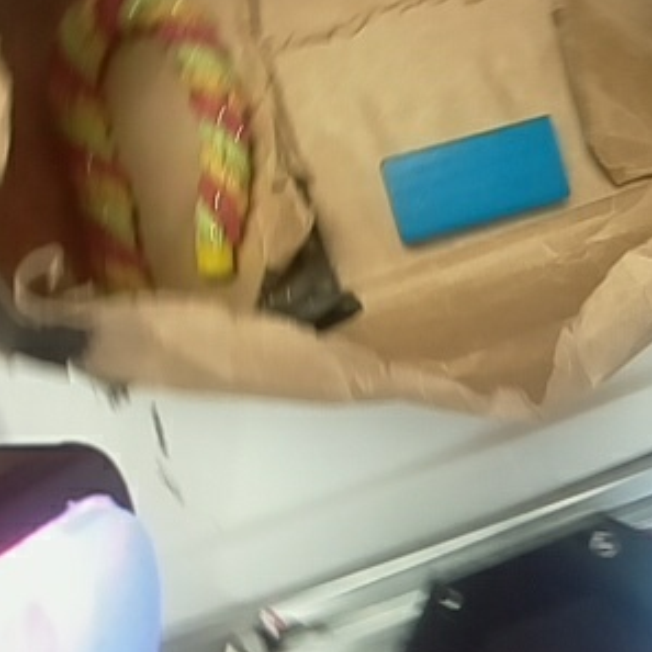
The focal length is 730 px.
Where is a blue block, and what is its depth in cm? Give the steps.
Location: (486, 178)
Edge pixels: (390, 204), (557, 158)
Size in pixels = √((557 - 390)² + (204 - 158)²) = 173 px
Actual size ≈ 6.2 cm
Depth = focal length × actual size / size in pixels = 730 × 6.2 / 173 = 26.2 cm
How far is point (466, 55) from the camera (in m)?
0.27
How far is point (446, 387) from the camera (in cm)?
14.0
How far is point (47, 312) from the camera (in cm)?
14.3
